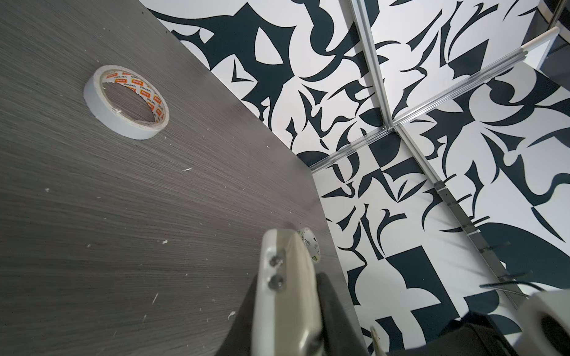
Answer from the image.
**Please tell me the depth of the spot at pixel x=365, y=223 as seen from the camera. Give it in meters. Leave out the unit.**
0.867

**From where the camera stands, is the spot at pixel x=103, y=61 or the spot at pixel x=475, y=67 closer?**
spot at pixel x=103, y=61

**Of the two, the spot at pixel x=259, y=273 and the spot at pixel x=164, y=65, which one is farther back?**
spot at pixel x=164, y=65

